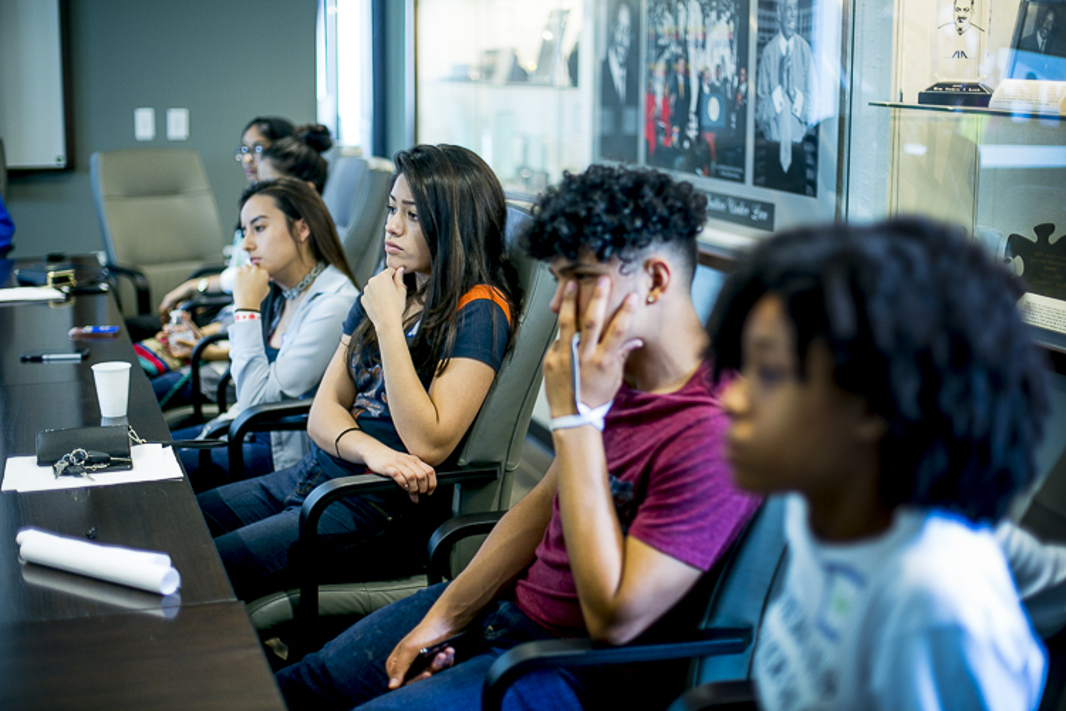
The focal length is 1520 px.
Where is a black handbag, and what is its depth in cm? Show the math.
Pixel: (98, 448)
Edge pixels: (37, 452), (225, 442)
Size in the image = sqrt((225 - 37)^2 + (452 - 442)^2) = 188 px
True size ≈ 29.2 cm
Depth = focal length * true size / size in the image = 1520 * 29.2 / 188 = 236.1 cm
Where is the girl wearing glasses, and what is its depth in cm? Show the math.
Pixel: (250, 167)
Edge pixels: (165, 317), (276, 117)
Size in the image = sqrt((276 - 165)^2 + (317 - 117)^2) = 229 px
True size ≈ 68.0 cm
Depth = focal length * true size / size in the image = 1520 * 68.0 / 229 = 451.4 cm
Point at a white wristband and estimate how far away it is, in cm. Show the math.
Pixel: (582, 407)
Edge pixels: (574, 334), (583, 425)
Size in the image = sqrt((583 - 574)^2 + (425 - 334)^2) = 91 px
True size ≈ 11.6 cm
Depth = focal length * true size / size in the image = 1520 * 11.6 / 91 = 193.8 cm
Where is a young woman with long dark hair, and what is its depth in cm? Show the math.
Pixel: (391, 376)
Edge pixels: (250, 597), (493, 175)
Size in the image = sqrt((493 - 250)^2 + (597 - 175)^2) = 487 px
True size ≈ 84.0 cm
Depth = focal length * true size / size in the image = 1520 * 84.0 / 487 = 262.2 cm
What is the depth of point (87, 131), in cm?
564.8
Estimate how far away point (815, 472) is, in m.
1.45
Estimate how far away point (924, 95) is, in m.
2.46
